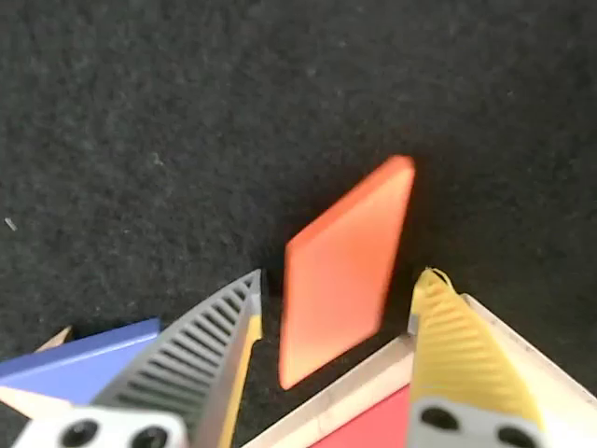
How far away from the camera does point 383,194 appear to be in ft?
0.33

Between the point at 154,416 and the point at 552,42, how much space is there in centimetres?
10.6

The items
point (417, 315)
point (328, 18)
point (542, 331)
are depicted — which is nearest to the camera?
point (328, 18)

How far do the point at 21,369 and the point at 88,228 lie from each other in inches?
1.83

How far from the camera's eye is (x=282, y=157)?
0.10 metres

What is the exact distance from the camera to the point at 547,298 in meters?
0.12

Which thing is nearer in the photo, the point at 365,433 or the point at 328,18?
the point at 328,18

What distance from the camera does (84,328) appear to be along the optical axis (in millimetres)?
131

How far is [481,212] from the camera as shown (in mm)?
107

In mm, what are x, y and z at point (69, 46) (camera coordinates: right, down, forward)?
(-49, -38, 90)

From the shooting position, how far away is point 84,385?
126mm

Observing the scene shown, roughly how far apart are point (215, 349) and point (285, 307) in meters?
0.03

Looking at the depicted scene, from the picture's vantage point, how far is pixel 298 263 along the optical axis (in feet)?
0.37

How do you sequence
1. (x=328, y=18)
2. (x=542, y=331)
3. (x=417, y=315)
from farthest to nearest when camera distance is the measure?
(x=542, y=331) > (x=417, y=315) > (x=328, y=18)

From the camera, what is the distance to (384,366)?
0.430 feet

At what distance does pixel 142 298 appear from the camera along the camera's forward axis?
0.12 meters

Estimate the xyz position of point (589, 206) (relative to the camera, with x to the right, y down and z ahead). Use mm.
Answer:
(73, -4, 106)

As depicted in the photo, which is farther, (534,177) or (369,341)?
(369,341)

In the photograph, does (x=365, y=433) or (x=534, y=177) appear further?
(x=365, y=433)

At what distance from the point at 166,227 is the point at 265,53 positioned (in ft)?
0.17

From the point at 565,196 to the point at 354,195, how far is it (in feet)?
0.17

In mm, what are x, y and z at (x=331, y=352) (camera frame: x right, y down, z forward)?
(10, 40, 131)

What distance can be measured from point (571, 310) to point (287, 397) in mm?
92
